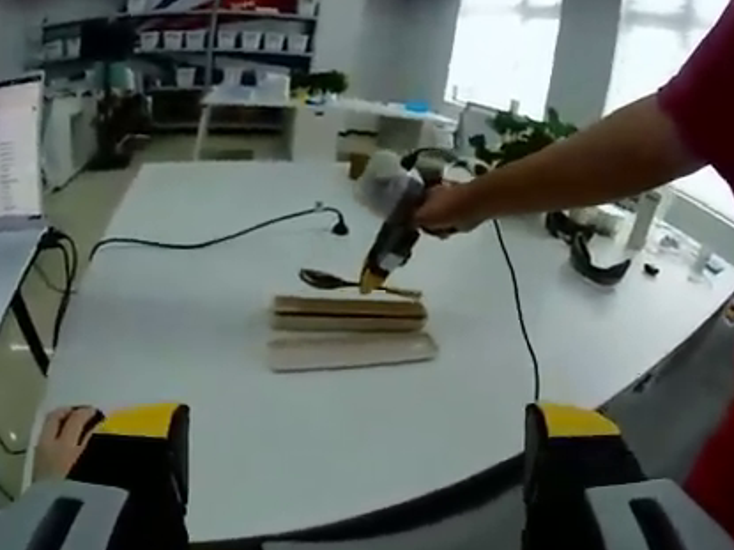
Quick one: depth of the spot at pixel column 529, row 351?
56.6 centimeters
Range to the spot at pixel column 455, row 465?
37.5 centimeters
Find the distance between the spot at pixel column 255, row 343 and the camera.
50.3 centimeters
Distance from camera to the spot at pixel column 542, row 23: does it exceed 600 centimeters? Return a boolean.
False
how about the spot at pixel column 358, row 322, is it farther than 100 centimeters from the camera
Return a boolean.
False
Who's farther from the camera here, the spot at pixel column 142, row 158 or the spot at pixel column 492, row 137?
The spot at pixel column 142, row 158
